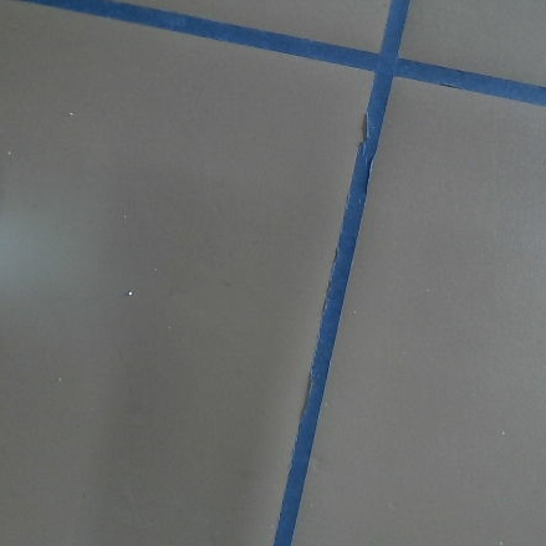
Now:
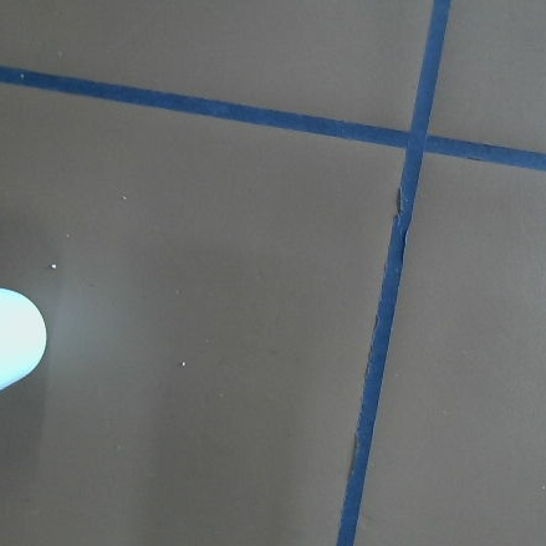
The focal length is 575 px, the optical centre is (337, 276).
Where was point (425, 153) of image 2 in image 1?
[395, 77]
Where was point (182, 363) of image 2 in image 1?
[129, 293]
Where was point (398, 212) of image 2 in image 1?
[364, 139]
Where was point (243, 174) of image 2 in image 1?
[199, 93]
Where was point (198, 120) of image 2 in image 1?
[153, 31]
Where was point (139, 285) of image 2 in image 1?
[86, 208]
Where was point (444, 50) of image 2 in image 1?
out of view
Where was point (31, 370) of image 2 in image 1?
out of view
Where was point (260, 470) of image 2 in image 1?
[209, 408]
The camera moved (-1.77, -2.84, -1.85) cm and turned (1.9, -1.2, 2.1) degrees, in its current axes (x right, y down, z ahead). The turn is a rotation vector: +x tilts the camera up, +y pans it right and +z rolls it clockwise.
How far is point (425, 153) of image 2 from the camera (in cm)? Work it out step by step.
In image 1: (395, 77)
Lens distortion: small
Corrected for the turn = (395, 77) rotated by (-1.9, 1.2, -2.1) degrees = (400, 96)
Parallax in y = 96 - 153 = -57 px
Pixels from centre = 96 - 276 = -180 px
Depth = (focal length × move down - pixels from centre × move ahead) / parallax = (575 × (-2.84) - (-180) × (-1.85)) / (-57) = (-1633 - 333) / (-57) = -1966 / (-57) = 34.5 cm
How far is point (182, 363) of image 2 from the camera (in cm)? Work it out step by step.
In image 1: (129, 293)
Lens distortion: small
Corrected for the turn = (129, 293) rotated by (-1.9, 1.2, -2.1) degrees = (143, 319)
Parallax in y = 319 - 363 = -44 px
Pixels from centre = 319 - 276 = 43 px
Depth = (focal length × move down - pixels from centre × move ahead) / parallax = (575 × (-2.84) - 43 × (-1.85)) / (-44) = (-1633 - (-79.55)) / (-44) = -1553.45 / (-44) = 35.3 cm
